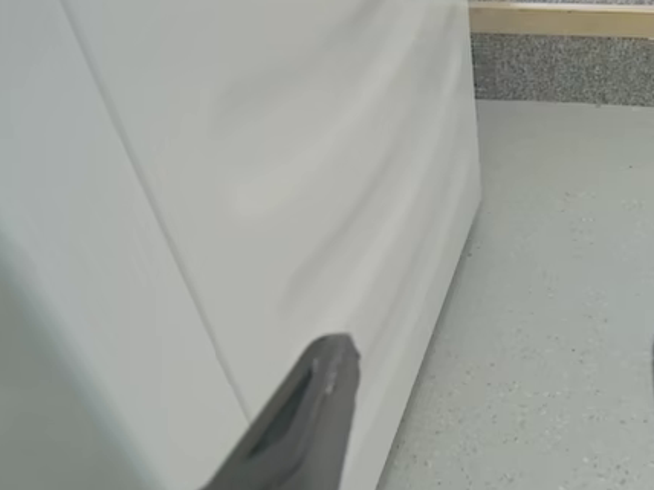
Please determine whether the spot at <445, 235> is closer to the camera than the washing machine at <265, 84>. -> No.
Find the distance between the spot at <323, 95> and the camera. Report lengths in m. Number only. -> 0.372
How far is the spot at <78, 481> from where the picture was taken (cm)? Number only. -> 29.4
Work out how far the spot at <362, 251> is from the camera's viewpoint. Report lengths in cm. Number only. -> 44.0
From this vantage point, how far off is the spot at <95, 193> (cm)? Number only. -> 24.0
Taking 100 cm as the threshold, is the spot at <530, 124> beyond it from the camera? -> No.
